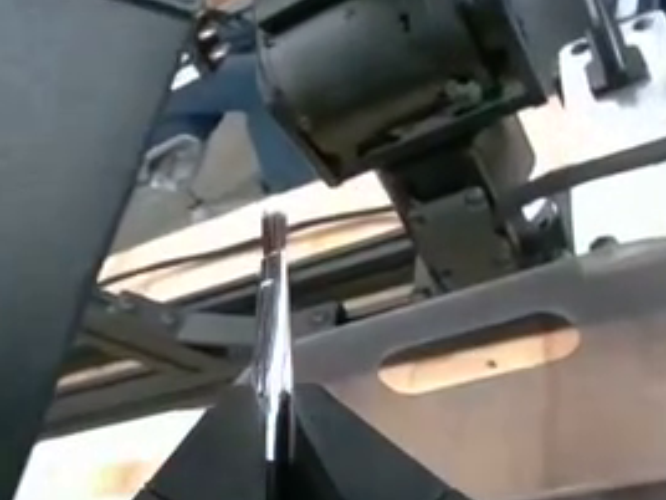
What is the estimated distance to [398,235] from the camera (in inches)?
15.57

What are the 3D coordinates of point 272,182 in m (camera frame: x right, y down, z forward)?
(-0.135, -0.143, 1.740)

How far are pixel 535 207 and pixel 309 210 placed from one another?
204 mm

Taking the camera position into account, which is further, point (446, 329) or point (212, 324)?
point (212, 324)

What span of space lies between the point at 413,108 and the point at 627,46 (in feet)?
0.597

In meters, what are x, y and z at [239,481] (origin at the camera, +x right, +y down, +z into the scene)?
(-0.009, 0.022, 0.075)

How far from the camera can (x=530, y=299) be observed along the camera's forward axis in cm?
26.0

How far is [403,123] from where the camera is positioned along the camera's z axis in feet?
0.927

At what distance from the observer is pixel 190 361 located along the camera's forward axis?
1.217ft

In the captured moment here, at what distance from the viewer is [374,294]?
380mm

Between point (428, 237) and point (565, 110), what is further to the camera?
point (565, 110)

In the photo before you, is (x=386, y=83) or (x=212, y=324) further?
(x=212, y=324)

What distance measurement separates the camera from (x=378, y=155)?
0.967 feet

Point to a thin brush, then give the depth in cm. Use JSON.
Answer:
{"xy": [269, 359], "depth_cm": 10.9}

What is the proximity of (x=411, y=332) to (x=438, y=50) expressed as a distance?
0.088 metres

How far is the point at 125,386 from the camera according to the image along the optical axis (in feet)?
1.364

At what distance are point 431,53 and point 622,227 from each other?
0.100 m

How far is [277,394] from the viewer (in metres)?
0.101
